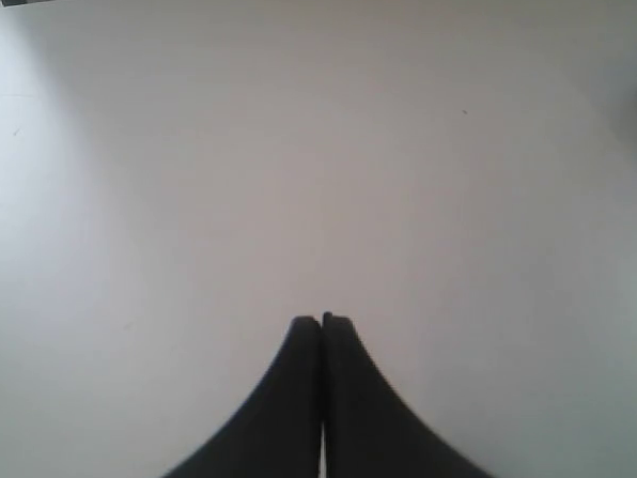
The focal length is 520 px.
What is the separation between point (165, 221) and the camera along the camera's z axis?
34.0 centimetres

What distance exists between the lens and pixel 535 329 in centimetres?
25.9

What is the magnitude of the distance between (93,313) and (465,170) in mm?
244

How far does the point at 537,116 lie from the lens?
385 millimetres

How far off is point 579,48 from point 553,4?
0.098 m

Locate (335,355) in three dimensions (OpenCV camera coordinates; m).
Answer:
(0.003, 0.021, 0.098)

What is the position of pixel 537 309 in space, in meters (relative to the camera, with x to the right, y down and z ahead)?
(0.109, 0.035, 0.267)

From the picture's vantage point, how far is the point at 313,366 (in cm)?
9.4

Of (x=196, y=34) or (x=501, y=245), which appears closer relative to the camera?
(x=501, y=245)

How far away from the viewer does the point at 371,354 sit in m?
0.257

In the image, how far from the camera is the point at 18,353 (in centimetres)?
27.8

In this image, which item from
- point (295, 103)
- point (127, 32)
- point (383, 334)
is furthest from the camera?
point (127, 32)

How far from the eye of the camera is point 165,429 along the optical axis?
0.241 m

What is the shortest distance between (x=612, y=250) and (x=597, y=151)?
0.092 m

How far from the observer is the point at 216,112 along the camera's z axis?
16.93 inches

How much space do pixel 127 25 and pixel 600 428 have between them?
577mm

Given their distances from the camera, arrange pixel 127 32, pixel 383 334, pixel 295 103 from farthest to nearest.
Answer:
pixel 127 32
pixel 295 103
pixel 383 334

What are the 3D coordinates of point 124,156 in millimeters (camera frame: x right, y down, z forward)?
(-147, -62, 396)

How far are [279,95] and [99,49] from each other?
0.228 meters

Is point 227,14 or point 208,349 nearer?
point 208,349

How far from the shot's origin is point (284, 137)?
0.395m

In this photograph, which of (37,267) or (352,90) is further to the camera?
(352,90)

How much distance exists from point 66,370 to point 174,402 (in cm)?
6.2
